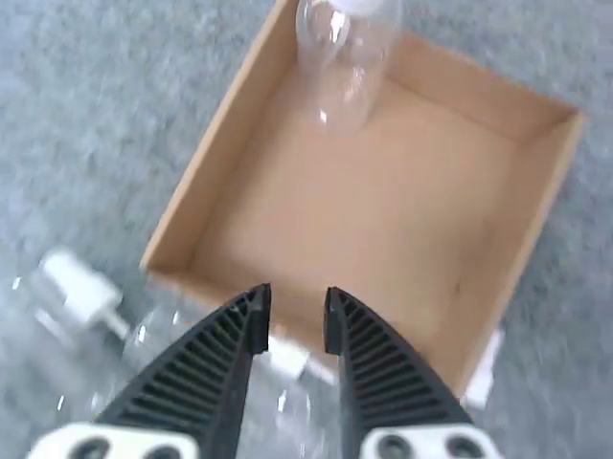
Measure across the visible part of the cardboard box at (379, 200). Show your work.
Physical size ≈ 16.0 cm
Endpoints: (211, 123), (523, 267)
Apparent size = √((523 − 211)² + (267 − 123)²) = 344 px
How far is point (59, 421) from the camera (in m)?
0.24
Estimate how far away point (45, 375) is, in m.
0.24
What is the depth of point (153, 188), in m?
0.25
